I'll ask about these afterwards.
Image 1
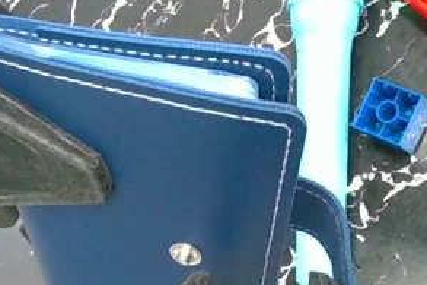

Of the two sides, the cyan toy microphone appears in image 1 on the right.
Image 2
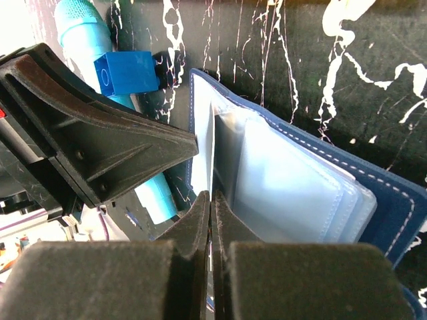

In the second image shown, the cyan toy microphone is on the left.
